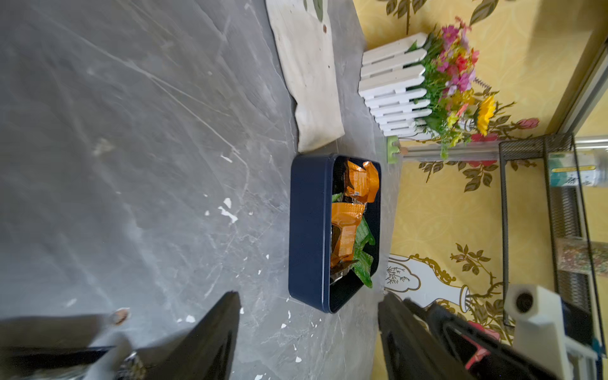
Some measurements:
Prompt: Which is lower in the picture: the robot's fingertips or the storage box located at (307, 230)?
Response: the robot's fingertips

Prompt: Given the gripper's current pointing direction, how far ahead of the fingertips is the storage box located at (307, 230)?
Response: 0.145 meters

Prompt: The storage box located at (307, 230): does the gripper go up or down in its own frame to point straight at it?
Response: down

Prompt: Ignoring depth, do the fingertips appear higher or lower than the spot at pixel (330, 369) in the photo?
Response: higher

